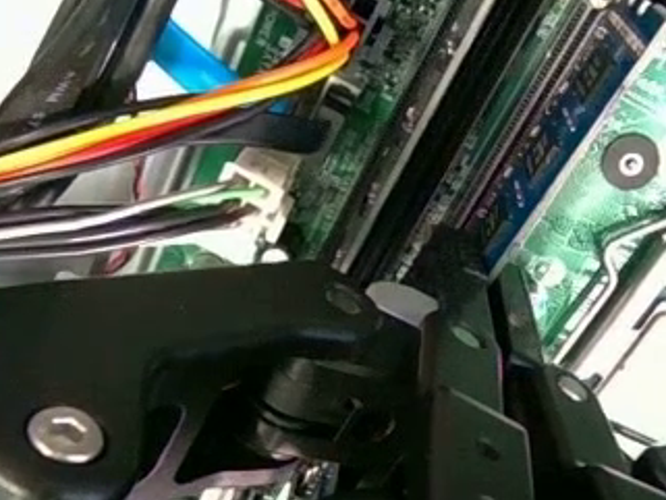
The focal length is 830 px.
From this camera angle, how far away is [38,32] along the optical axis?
0.192m

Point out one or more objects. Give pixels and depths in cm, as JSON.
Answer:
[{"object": "blue-labelled module", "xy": [569, 106], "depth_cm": 15.3}]

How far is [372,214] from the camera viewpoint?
16.8cm

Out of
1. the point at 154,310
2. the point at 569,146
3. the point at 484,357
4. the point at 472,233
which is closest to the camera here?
the point at 154,310

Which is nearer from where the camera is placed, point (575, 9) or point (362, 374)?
point (362, 374)

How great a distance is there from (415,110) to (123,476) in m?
0.100

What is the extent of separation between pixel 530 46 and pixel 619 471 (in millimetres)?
84

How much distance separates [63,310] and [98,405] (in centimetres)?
1.5

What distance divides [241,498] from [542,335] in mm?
84

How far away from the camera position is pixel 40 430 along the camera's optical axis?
7.5cm

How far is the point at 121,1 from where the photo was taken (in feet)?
0.379

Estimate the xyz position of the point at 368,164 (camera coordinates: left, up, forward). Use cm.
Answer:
(-0.7, 1.7, 17.0)

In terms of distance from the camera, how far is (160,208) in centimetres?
14.5

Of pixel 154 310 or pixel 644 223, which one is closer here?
pixel 154 310

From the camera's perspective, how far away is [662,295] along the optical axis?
0.576ft

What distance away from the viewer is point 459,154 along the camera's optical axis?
0.167 metres

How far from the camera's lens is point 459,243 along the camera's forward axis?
0.164 metres

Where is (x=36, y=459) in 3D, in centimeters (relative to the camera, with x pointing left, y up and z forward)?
(2.6, -1.8, 7.2)
